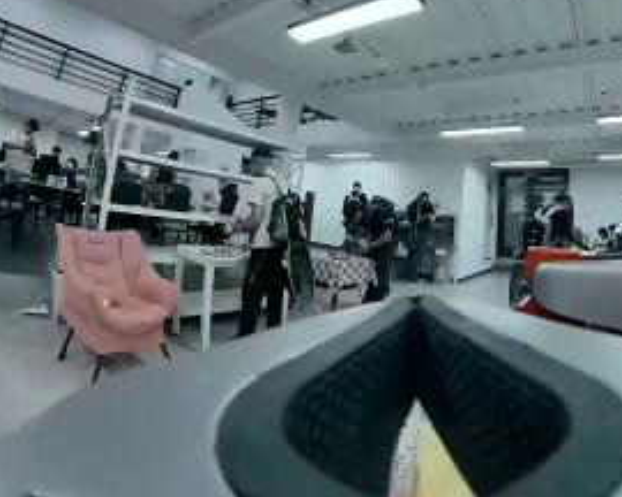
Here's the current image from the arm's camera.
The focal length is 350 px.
Quick one: depth of the surface at <254, 14> in feet? Answer in JSON.
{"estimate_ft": 8.1}
does the surface at <577, 134> sit further than 20 feet away from the lens
Answer in JSON.
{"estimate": false}
i need the depth for the surface at <551, 88>
Answer in feet. Answer in JSON.
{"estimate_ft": 10.1}
The surface at <325, 284> from the surface at <611, 93>, distance in feet? Answer in JSON.
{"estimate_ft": 13.7}
From where this photo was taken, how far away is the surface at <330, 182> in feet? Answer in JSON.
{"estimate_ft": 18.9}
i need the depth for the surface at <611, 93>
Answer in feet. Answer in JSON.
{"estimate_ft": 9.4}
Checking: how far is the surface at <443, 155> from my camera right now in feet? Answer in JSON.
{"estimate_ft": 15.7}
Give me the depth of the surface at <325, 284>. Answer in feet. Answer in JSON.
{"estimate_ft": 13.2}
